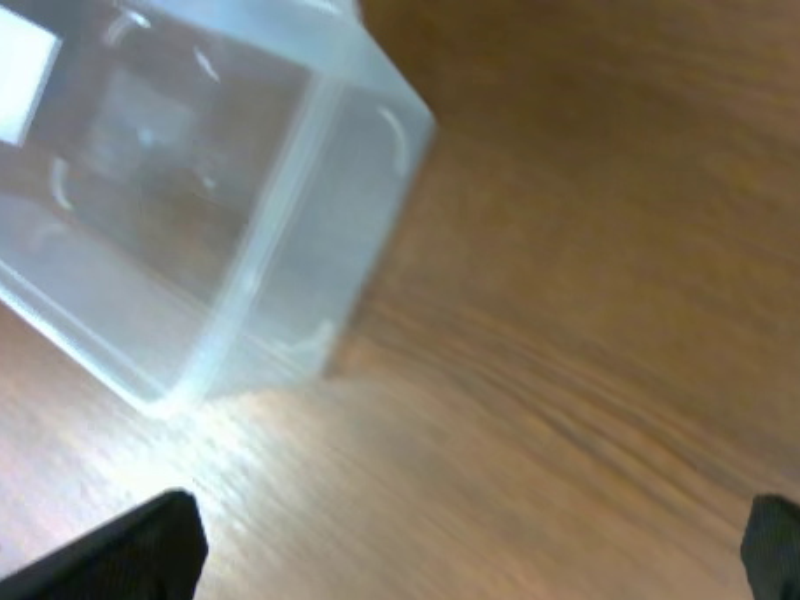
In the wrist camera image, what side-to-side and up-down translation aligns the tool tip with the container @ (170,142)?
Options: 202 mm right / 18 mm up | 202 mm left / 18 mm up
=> 202 mm left / 18 mm up
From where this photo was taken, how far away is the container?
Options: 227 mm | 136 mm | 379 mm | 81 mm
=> 379 mm
